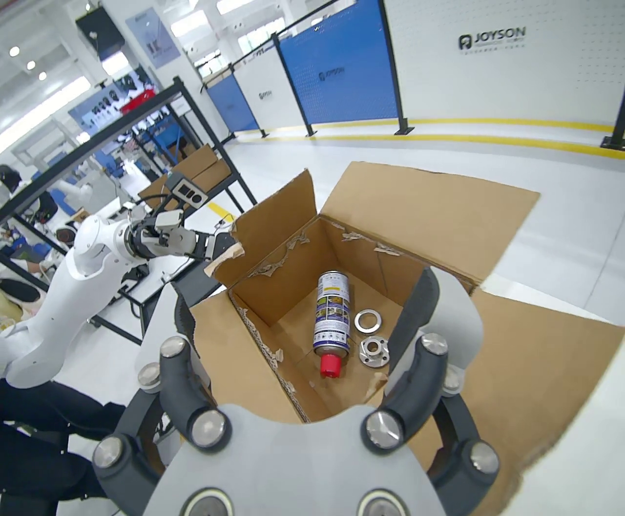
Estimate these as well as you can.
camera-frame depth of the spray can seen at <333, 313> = 44 cm
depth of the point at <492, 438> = 16 cm
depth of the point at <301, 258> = 48 cm
